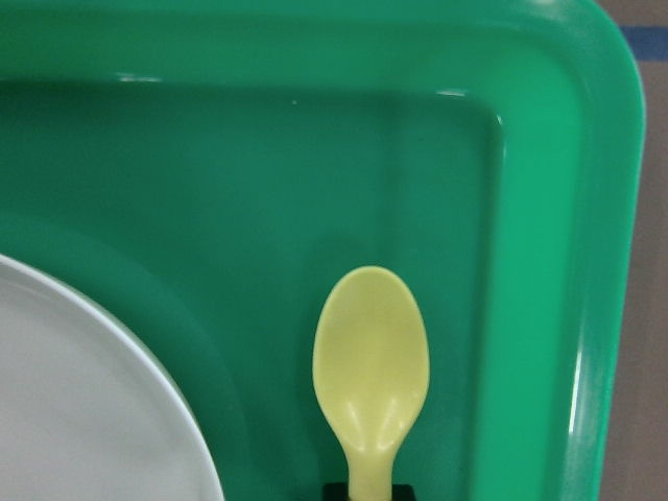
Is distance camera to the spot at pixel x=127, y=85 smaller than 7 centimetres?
no
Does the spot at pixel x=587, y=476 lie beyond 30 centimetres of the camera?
no
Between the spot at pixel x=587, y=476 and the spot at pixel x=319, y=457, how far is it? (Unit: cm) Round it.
9
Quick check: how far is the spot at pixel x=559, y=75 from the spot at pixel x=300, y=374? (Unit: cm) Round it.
12
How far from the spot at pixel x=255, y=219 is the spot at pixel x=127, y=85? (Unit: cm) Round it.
6
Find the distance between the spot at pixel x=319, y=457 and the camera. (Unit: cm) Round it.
17
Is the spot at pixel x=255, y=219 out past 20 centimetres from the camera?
no
